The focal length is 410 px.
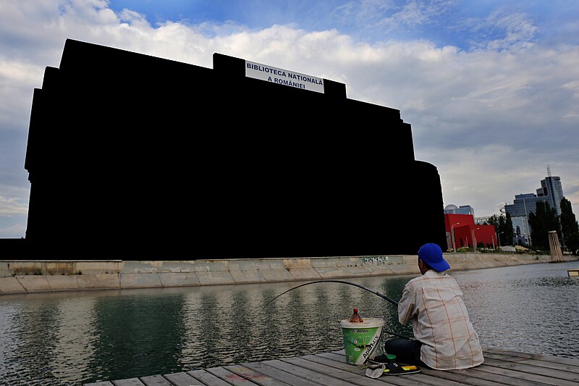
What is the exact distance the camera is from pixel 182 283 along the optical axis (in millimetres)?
30188

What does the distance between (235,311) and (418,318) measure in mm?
10496

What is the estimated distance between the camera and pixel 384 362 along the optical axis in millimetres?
5078

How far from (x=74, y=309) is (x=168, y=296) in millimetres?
6001

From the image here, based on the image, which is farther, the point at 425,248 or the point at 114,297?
the point at 114,297

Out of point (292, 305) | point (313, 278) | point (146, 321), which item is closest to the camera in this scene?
point (146, 321)

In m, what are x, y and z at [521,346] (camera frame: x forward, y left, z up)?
(7.94, -4.55, -3.01)

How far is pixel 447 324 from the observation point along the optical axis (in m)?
4.68

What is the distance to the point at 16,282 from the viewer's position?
2448cm

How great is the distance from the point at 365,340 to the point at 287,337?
4.31 m

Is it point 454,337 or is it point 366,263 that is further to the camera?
point 366,263

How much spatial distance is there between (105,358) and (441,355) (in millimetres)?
6237

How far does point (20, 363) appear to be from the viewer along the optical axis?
24.6ft

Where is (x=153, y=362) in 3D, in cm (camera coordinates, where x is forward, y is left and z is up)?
(741, 248, -310)

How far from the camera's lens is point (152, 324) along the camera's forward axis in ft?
38.6

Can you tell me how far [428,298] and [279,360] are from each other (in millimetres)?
2469

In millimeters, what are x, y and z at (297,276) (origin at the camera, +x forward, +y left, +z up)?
(37125, -696, -7625)

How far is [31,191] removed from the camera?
1706 inches

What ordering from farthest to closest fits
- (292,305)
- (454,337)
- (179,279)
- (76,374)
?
(179,279) → (292,305) → (76,374) → (454,337)

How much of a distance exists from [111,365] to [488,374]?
6.15 m

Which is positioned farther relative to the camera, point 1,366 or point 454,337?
point 1,366

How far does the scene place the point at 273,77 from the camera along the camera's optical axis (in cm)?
4694

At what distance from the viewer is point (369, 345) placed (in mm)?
5309
